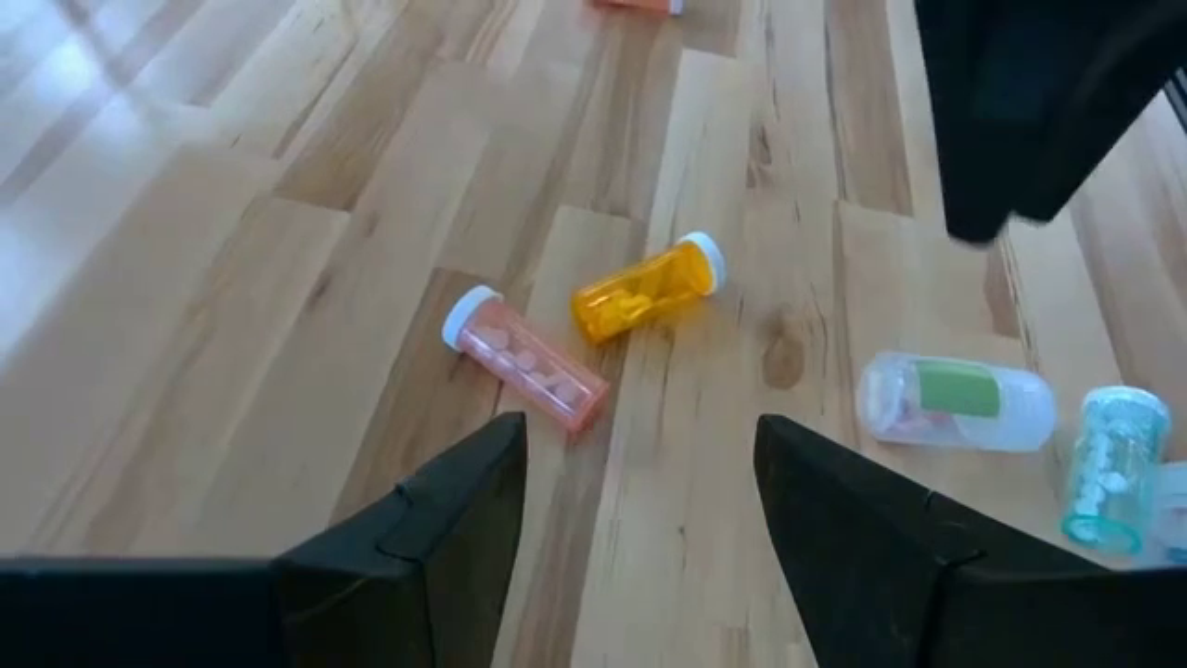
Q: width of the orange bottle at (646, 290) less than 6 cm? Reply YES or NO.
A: YES
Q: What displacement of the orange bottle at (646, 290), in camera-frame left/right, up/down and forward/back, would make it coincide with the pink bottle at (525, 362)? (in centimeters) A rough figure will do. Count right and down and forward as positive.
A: [-5, 3, -2]
